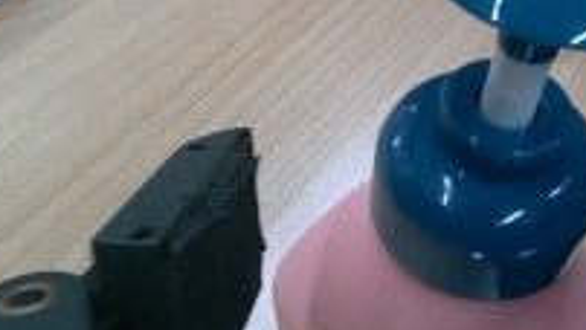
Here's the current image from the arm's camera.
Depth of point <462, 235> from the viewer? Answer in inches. 4.1 in
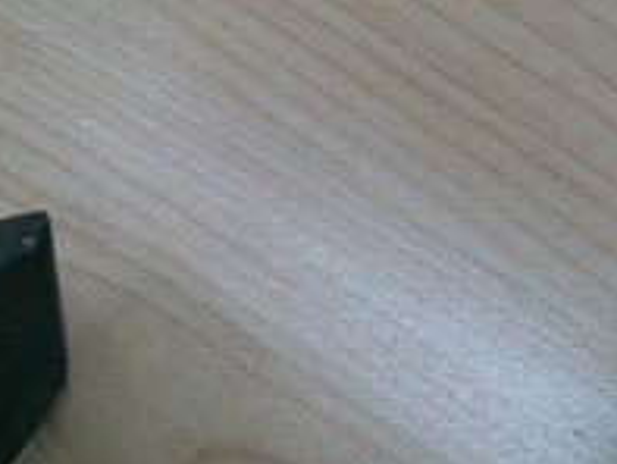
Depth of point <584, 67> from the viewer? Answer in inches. 4.6 in
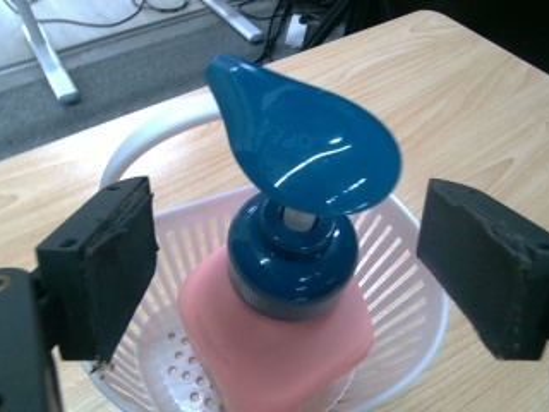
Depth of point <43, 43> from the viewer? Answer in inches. 52.7 in
